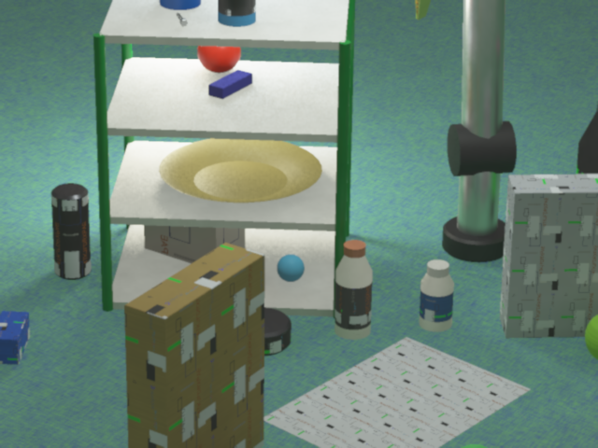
> What is the longest measurement of the bottle located at (x=436, y=297)?
0.10 m
> Check whether the width of the bottle located at (x=436, y=297) is under 0.027 m. Return a boolean.
false
> Quick one: is the ball located at (x=291, y=268) under 0.05 m wide? Return a boolean.
true
> How far off is the plate located at (x=240, y=170) from whoever took this picture?
2.96 m
